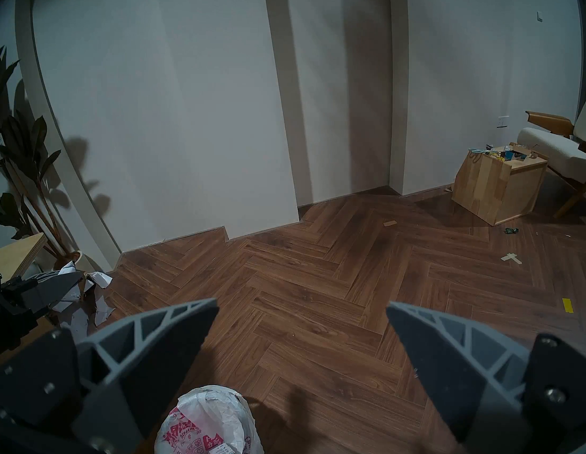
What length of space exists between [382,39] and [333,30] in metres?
0.333

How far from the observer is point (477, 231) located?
1400mm

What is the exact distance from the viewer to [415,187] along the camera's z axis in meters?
1.868

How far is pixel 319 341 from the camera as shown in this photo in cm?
100.4

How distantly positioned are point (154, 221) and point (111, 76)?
36.33 inches

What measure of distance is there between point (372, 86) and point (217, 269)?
1506 mm

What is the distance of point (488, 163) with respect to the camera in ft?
4.368

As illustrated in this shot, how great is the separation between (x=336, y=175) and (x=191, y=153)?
0.991m

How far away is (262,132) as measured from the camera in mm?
1427

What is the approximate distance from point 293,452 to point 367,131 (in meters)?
1.800

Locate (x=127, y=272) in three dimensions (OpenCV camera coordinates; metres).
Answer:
(-1.049, 0.284, 1.571)

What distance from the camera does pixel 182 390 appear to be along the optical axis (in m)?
0.903

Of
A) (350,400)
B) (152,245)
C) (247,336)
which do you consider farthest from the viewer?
(152,245)

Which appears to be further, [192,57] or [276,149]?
[276,149]

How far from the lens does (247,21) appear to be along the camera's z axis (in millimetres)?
1136

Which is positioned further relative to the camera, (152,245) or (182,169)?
(152,245)

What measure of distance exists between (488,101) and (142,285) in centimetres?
262.9

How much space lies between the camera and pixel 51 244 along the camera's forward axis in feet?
4.334

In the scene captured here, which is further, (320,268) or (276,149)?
(276,149)

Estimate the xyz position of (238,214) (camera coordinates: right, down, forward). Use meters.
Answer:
(-0.347, -0.077, 1.643)

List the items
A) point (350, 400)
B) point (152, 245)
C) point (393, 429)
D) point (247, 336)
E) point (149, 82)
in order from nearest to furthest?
point (393, 429)
point (350, 400)
point (247, 336)
point (149, 82)
point (152, 245)

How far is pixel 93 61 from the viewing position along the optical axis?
117.6 cm

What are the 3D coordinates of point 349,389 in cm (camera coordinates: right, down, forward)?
(19.0, 55.6, 83.0)
